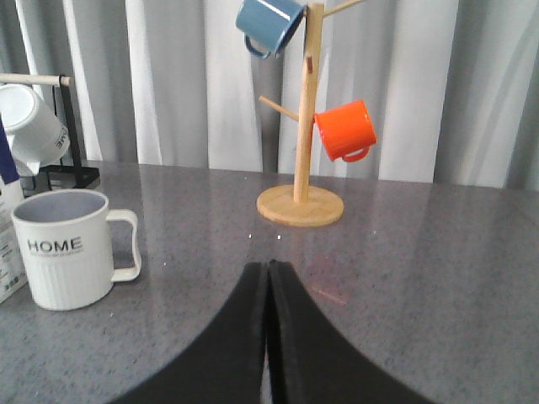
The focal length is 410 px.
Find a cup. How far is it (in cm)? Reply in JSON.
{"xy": [62, 231], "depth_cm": 36.2}
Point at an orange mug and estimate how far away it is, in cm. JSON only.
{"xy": [345, 126], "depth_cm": 54.5}
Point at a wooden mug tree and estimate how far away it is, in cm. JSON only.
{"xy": [304, 205], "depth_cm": 61.1}
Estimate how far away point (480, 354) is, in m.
0.36
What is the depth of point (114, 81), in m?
0.77
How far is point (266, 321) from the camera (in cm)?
9.0
